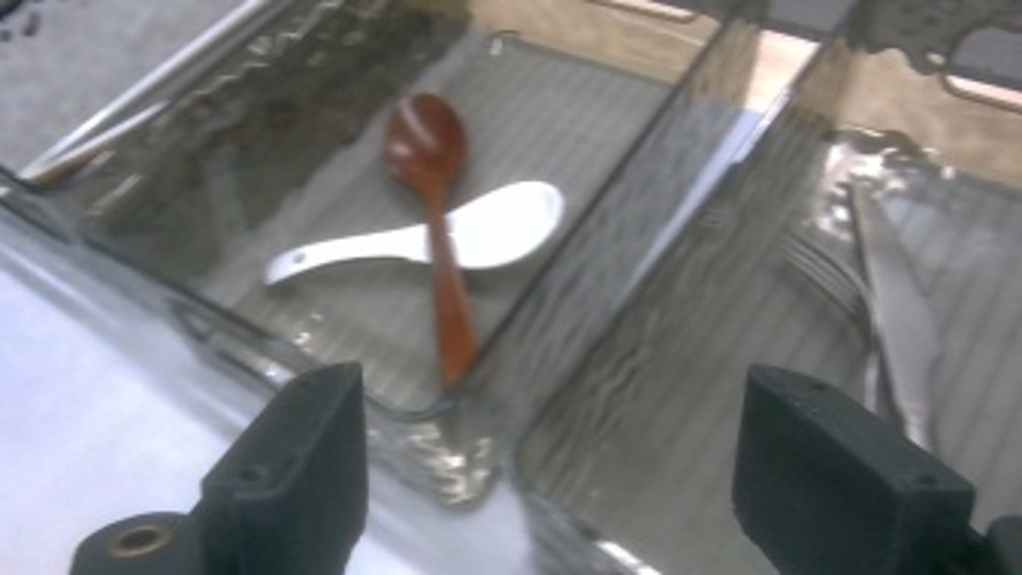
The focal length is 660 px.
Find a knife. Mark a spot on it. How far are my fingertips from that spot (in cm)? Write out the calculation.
Where the fingertips would meet: pixel (543, 402), depth ≈ 11.2 cm
Knife: pixel (899, 304), depth ≈ 25.5 cm
Ahead = object depth − fingertip depth = 25.5 − 11.2 = 14.3 cm
Right of the fingertips ≈ 15.0 cm
Down from the fingertips ≈ -3.0 cm
Straight-line distance = √(ahead² + right² + down²) = √(14.3² + 15.0² + (-3.0)²) = 20.9 cm
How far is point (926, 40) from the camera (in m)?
0.266
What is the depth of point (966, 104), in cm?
27.3
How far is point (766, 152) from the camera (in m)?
0.229
